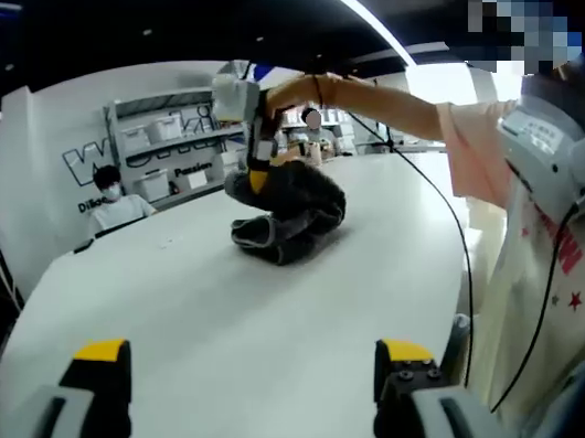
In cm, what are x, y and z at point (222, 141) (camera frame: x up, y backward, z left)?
(107.2, -295.7, 92.9)

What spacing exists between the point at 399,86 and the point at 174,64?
489.6 cm

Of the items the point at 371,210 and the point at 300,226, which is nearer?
the point at 300,226

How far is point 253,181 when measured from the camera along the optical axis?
395 mm

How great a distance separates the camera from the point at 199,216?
2.547 ft

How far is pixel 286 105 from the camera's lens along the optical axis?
352 millimetres

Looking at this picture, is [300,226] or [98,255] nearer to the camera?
[300,226]

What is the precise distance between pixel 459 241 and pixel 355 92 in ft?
0.96

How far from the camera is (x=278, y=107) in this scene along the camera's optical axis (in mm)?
348

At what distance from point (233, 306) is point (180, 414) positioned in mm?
156

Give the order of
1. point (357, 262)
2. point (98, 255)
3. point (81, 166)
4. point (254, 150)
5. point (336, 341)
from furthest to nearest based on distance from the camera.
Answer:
point (81, 166)
point (98, 255)
point (254, 150)
point (357, 262)
point (336, 341)

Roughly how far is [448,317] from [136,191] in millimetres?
2645

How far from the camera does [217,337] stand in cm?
21.3

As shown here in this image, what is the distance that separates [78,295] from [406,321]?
2.108 feet

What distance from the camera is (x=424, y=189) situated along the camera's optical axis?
2.000ft

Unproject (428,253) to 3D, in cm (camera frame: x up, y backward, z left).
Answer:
(-4.4, -28.9, -19.6)

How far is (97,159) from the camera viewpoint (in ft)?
6.10

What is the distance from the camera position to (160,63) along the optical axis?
224.1 cm

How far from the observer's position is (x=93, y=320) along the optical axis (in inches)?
10.06

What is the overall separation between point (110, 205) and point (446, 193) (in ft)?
6.69

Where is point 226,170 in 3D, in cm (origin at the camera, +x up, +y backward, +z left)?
(58.8, -265.1, 76.9)

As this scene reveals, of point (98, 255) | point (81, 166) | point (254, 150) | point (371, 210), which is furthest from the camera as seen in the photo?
point (81, 166)
